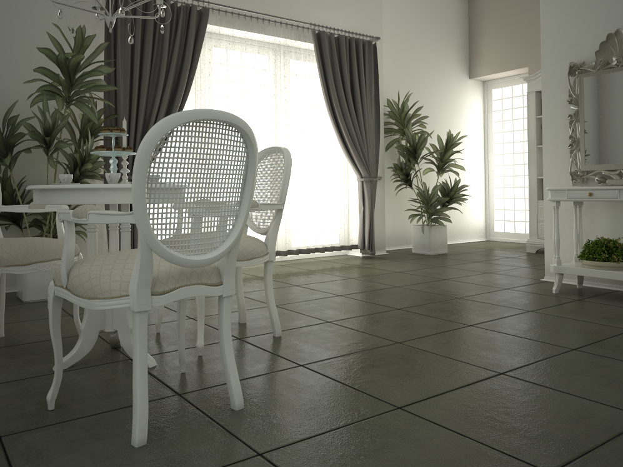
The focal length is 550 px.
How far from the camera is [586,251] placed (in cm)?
405

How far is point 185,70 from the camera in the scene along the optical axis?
502 centimetres

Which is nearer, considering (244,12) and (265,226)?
(265,226)

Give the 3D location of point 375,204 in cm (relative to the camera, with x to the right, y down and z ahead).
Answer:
(79, -36, 688)

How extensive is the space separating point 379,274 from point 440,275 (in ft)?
1.84

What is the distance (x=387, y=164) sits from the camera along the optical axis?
291 inches

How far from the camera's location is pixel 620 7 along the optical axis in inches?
163

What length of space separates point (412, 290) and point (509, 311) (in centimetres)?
92

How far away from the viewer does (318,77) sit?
6211mm

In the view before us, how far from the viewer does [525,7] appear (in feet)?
24.5

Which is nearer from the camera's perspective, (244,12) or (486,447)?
(486,447)

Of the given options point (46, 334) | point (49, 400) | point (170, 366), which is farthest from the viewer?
point (46, 334)

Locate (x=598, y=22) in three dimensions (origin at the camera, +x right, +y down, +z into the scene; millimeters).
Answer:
(2304, -1685, 4289)

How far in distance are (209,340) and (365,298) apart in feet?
4.77

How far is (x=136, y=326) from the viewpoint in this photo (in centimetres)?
180

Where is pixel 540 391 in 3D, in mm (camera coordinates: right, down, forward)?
(892, 612, 2222)

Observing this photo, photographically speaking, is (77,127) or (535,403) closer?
(535,403)

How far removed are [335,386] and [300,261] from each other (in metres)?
4.08

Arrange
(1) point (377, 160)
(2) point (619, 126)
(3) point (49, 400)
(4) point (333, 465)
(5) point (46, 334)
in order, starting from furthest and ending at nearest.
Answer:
(1) point (377, 160), (2) point (619, 126), (5) point (46, 334), (3) point (49, 400), (4) point (333, 465)

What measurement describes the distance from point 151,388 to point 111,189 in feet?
2.73

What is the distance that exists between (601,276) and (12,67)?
4.84 meters

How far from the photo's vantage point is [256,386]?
2309mm

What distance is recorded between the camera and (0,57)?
4.37 metres
